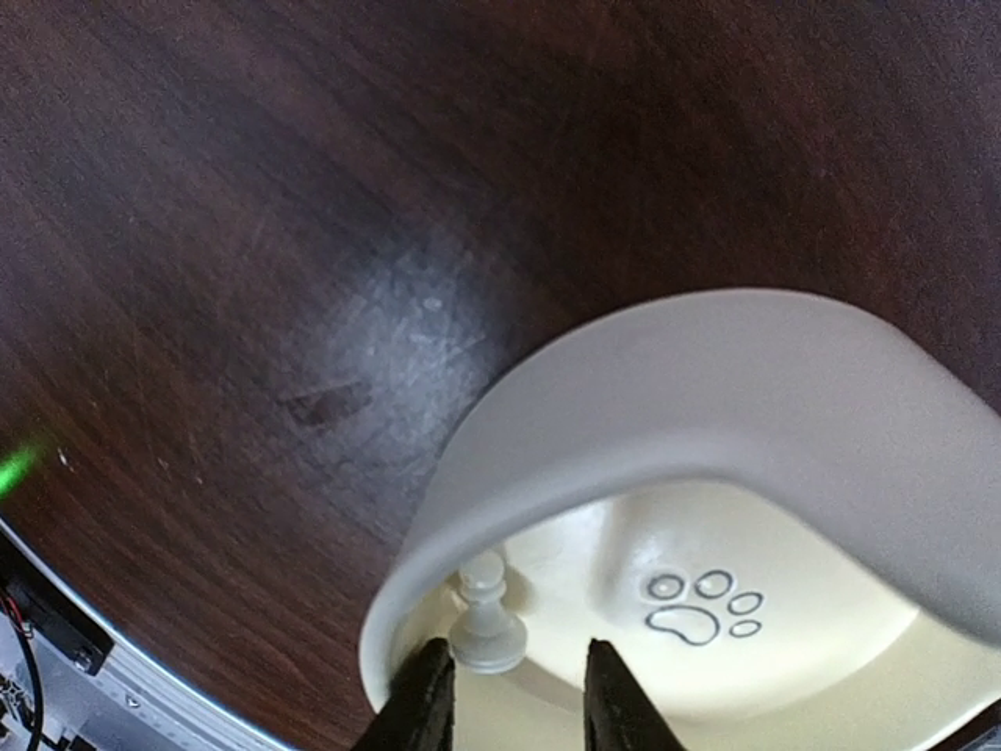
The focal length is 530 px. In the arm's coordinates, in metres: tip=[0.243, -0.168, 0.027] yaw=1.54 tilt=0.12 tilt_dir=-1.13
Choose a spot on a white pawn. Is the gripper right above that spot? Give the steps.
White pawn: at (488, 637)
Spot straight below the gripper: (520, 663)
Error right in the picture ≈ -0.005 m
Error up in the picture ≈ 0.009 m
Picture right, in the arm's axes = (cos(yaw), sin(yaw)) = (cos(1.54), sin(1.54)) = (0.031, 1.000)
Picture up, in the arm's axes = (-sin(yaw), cos(yaw)) = (-1.000, 0.031)
Move = error right * picture right + error up * picture up = -0.005 * (0.031, 1.000) + 0.009 * (-1.000, 0.031) = (-0.009, -0.005) m
Goal = tip + move = (0.243, -0.168) + (-0.009, -0.005) = (0.234, -0.173) m
Distance to move = sqrt((-0.009)^2 + (-0.005)^2) = 0.010 m
Lined up (within 0.02 m)? 0.010 < 0.02, so yes
